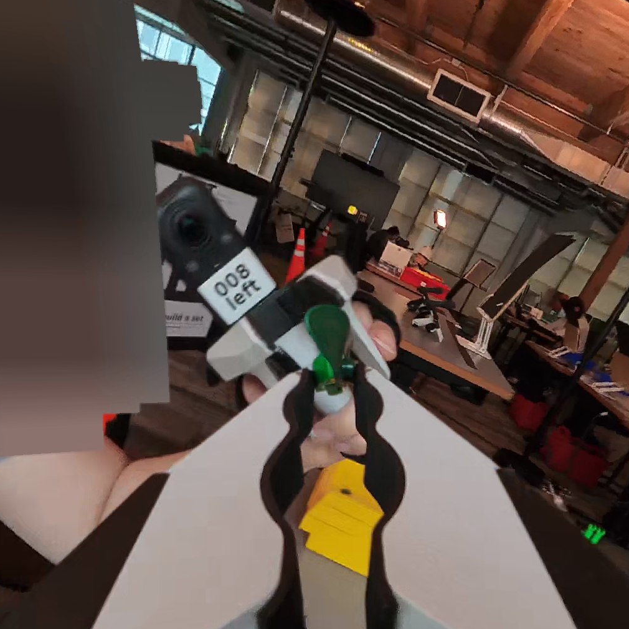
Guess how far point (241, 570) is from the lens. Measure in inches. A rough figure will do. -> ~3in
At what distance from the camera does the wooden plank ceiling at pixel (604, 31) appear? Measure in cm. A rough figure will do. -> ~520cm
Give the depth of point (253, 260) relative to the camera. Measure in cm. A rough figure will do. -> ~32cm
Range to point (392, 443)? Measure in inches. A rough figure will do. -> ~4in
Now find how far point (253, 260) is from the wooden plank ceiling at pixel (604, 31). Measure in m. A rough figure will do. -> ~6.15m
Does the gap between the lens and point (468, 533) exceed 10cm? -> nope
